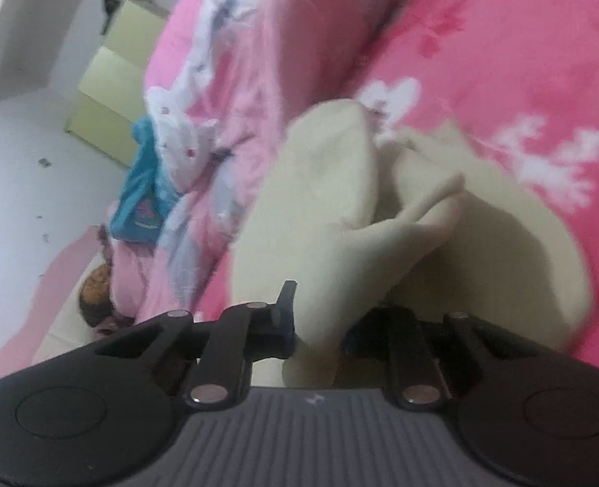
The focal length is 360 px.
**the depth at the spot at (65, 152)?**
Approximately 2.225 m.

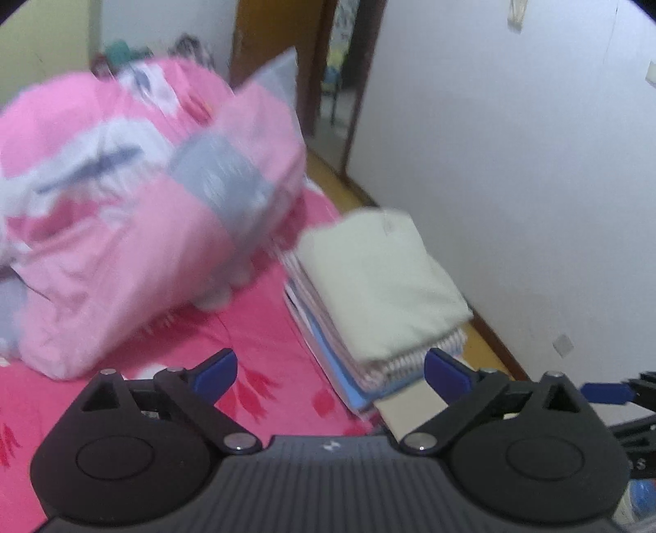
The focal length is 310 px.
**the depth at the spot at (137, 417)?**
Approximately 0.061 m.

